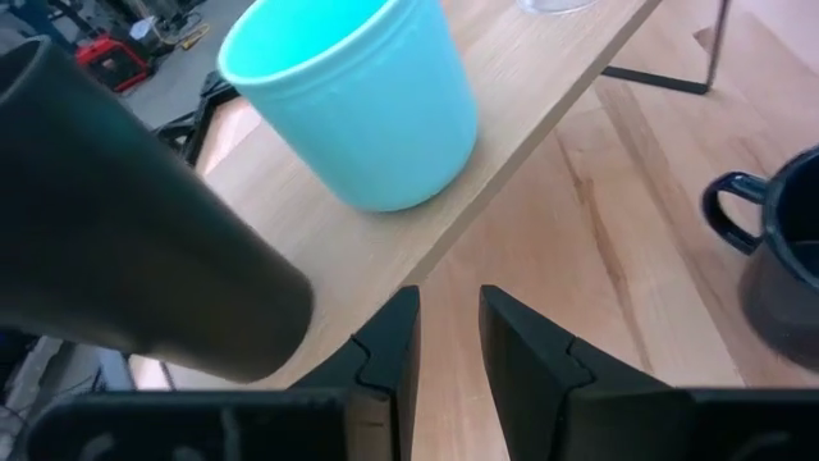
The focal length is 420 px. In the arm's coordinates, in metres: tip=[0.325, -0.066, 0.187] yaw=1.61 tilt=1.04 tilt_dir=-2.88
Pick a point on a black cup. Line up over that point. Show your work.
Black cup: at (141, 274)
Spot straight below the gripper: (544, 444)
Error right in the image: about -0.089 m
Error up in the image: about 0.016 m
Image right, in the arm's axes = (cos(yaw), sin(yaw)) = (cos(1.61), sin(1.61)) = (-0.039, 0.999)
Image up, in the arm's axes = (-sin(yaw), cos(yaw)) = (-0.999, -0.039)
Move = error right * image right + error up * image up = -0.089 * (-0.039, 0.999) + 0.016 * (-0.999, -0.039) = (-0.013, -0.090) m
New position = tip + move = (0.325, -0.066) + (-0.013, -0.090) = (0.312, -0.156) m
Length of the move = sqrt((-0.013)^2 + (-0.090)^2) = 0.091 m
Already lined up (within 0.02 m)? 0.091 >= 0.02, so no
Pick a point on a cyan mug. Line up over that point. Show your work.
Cyan mug: at (346, 68)
Spot straight below the gripper: (544, 444)
Error right in the image: about -0.018 m
Error up in the image: about 0.069 m
Image right, in the arm's axes = (cos(yaw), sin(yaw)) = (cos(1.61), sin(1.61)) = (-0.039, 0.999)
Image up, in the arm's axes = (-sin(yaw), cos(yaw)) = (-0.999, -0.039)
Move = error right * image right + error up * image up = -0.018 * (-0.039, 0.999) + 0.069 * (-0.999, -0.039) = (-0.068, -0.021) m
New position = tip + move = (0.325, -0.066) + (-0.068, -0.021) = (0.257, -0.087) m
Length of the move = sqrt((-0.068)^2 + (-0.021)^2) = 0.071 m
Already lined up (within 0.02 m)? 0.071 >= 0.02, so no
